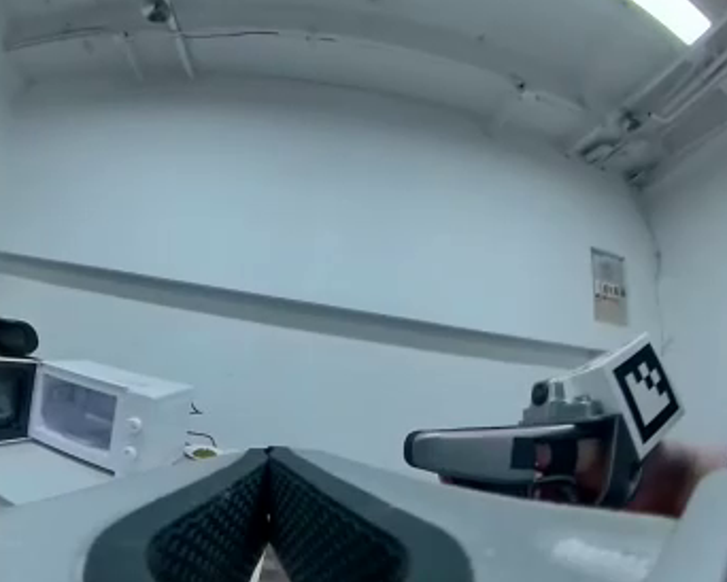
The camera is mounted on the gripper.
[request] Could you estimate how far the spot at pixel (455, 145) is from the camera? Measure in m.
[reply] 2.26
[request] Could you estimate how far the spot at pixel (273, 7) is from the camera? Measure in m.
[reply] 1.59
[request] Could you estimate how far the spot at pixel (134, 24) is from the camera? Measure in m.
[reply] 1.43
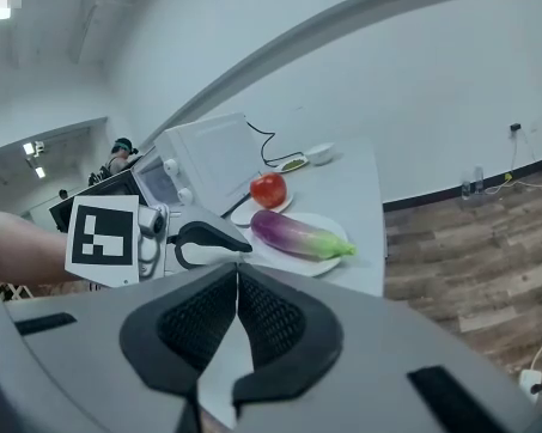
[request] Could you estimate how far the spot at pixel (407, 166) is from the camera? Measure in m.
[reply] 1.15
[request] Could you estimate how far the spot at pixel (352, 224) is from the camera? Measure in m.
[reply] 0.26
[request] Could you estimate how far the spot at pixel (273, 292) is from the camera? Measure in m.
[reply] 0.09
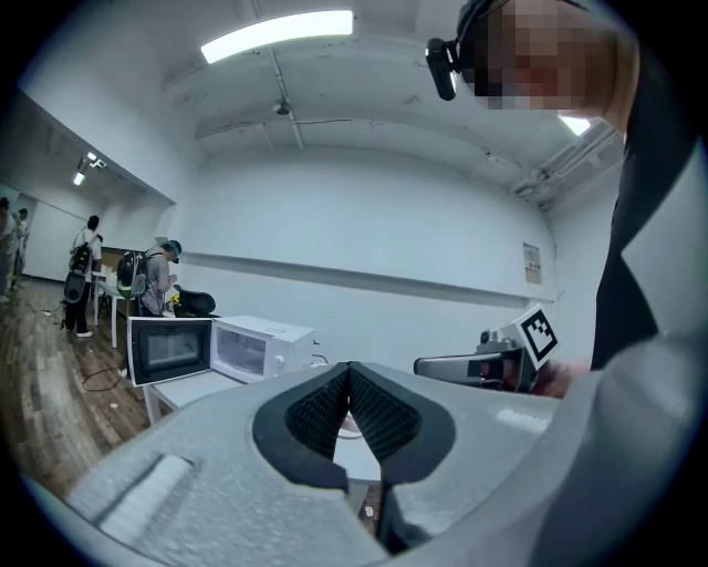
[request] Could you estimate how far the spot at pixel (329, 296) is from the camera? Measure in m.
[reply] 1.73
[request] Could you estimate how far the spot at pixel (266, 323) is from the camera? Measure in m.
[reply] 0.77
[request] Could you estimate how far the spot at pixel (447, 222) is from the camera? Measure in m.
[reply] 1.72
